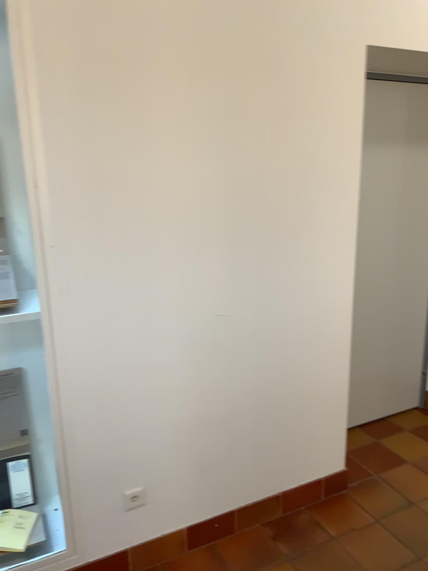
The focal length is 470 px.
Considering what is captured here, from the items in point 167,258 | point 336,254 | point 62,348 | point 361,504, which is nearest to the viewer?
point 62,348

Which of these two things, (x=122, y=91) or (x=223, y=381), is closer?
(x=122, y=91)

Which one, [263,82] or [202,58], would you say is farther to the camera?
[263,82]

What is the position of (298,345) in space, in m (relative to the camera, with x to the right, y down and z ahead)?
(0.39, 0.30, 2.16)

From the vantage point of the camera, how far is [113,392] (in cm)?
178

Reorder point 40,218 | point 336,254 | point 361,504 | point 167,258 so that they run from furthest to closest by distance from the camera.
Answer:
point 361,504, point 336,254, point 167,258, point 40,218

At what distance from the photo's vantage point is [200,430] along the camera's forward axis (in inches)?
79.0

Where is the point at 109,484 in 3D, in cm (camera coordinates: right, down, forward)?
(-41, 80, 185)

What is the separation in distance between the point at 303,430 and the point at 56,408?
3.89 ft

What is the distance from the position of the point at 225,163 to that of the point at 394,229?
4.80 feet

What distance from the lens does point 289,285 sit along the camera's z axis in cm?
207

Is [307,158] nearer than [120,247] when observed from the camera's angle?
No

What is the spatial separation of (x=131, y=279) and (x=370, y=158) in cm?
170

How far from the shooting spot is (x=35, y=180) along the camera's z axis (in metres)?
1.51

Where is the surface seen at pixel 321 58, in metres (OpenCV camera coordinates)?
(0.44, -0.89, 1.91)

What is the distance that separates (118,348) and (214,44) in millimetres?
1153

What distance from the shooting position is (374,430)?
9.77 feet

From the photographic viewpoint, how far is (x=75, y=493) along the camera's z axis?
1791 millimetres

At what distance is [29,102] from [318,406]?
1.79 m

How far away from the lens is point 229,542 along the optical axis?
2.09 m

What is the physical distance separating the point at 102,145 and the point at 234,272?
71 centimetres

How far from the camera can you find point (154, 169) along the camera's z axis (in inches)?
66.5

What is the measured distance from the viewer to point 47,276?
1.59 m
